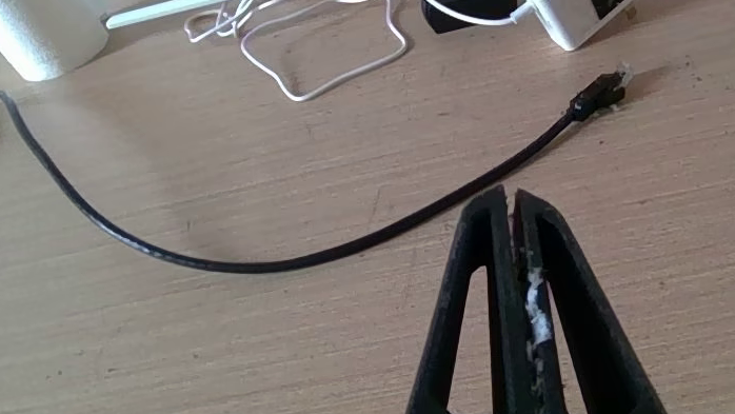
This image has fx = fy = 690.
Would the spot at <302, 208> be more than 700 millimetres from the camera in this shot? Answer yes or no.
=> no
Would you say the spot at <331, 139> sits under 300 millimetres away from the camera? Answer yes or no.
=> no
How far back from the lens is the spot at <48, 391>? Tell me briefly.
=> From the lens, the spot at <48, 391> is about 333 millimetres away.
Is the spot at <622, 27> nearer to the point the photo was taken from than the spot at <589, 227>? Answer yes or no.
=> no
